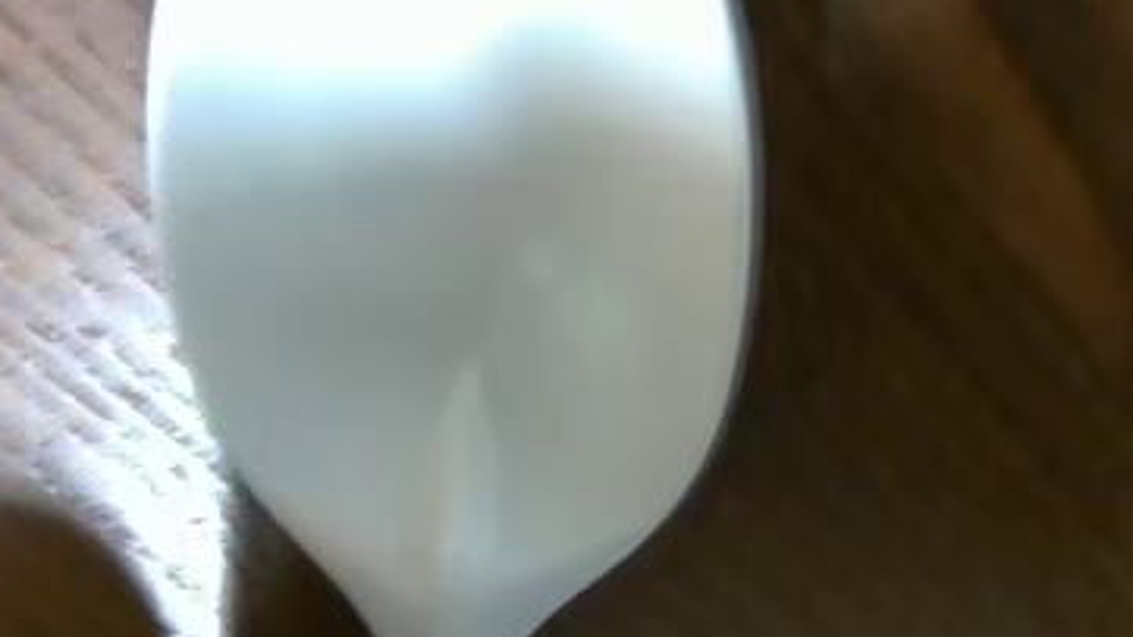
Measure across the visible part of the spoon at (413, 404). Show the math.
True span ~ 4.0 cm
Edge pixels: (205, 404), (723, 404)
Span in pixels = 723 - 205 = 518 px
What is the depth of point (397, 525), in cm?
8.3
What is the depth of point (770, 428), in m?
0.08
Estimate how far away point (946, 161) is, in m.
0.07
